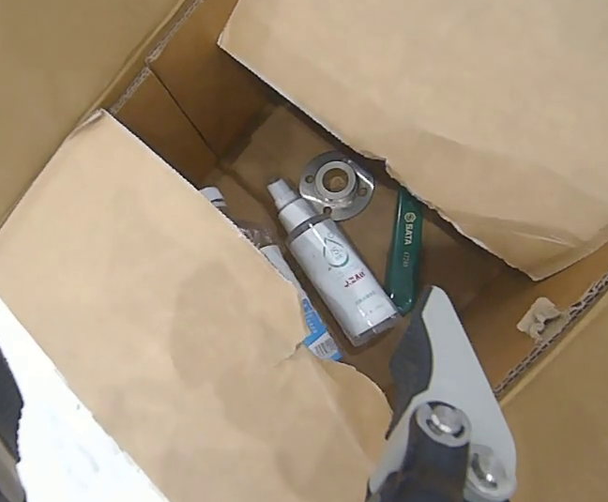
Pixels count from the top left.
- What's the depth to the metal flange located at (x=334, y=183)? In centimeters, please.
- 37.6 cm
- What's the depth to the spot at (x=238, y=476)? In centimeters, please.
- 19.6 cm
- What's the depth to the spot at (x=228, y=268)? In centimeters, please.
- 20.9 cm
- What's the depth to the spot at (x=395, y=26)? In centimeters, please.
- 21.9 cm
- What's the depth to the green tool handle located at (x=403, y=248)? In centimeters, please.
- 35.4 cm
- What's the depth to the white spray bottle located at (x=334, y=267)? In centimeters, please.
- 33.4 cm
